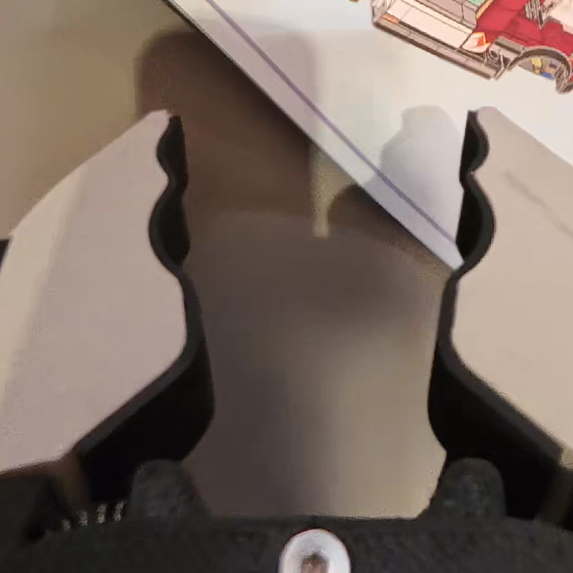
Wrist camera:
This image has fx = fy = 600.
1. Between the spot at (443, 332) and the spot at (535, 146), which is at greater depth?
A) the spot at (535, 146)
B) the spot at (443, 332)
A
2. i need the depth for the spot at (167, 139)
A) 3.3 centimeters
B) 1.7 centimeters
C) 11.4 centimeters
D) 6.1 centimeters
C
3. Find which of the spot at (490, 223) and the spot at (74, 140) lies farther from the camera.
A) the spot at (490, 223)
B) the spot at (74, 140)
B
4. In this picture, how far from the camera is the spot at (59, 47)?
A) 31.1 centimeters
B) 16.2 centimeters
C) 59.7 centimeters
B
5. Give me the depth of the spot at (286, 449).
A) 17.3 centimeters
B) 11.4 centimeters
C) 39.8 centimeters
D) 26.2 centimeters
A
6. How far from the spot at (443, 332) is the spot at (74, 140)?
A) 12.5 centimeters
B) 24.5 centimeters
A
